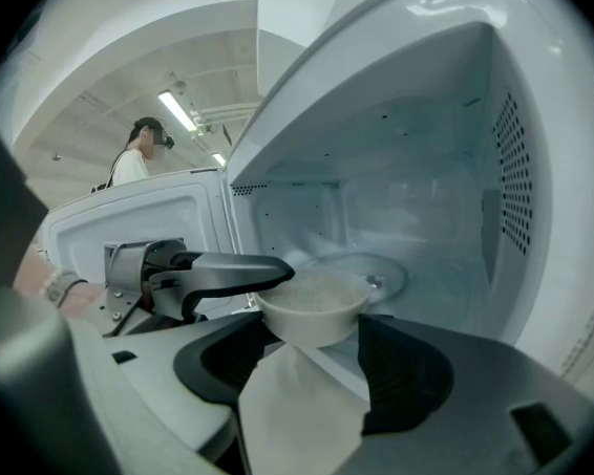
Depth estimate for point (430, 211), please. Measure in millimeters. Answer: Depth: 223 millimeters.
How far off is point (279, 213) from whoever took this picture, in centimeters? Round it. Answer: It's about 29 centimeters away.
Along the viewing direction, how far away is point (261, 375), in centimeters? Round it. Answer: That's 14 centimeters.
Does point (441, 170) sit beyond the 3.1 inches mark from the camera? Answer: Yes.
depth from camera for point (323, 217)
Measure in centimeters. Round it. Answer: Roughly 36 centimeters.
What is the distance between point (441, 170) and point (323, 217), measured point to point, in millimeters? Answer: Approximately 251 millimeters.
